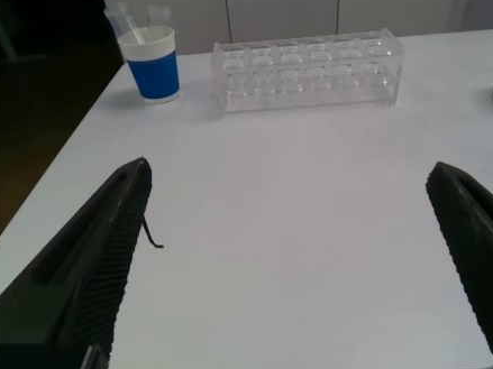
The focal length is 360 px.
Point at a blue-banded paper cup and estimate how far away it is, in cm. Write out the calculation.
Pixel: (151, 56)
Edges: (145, 27), (153, 102)
Apparent span = sqrt((153 - 145)**2 + (102 - 27)**2) = 75 px
Actual span ~ 10.9 cm
Distance from the camera = focal length * actual span / apparent span = 360 * 10.9 / 75 = 52.3 cm
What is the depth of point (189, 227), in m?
0.34
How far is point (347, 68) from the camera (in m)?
0.46
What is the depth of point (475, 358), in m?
0.23
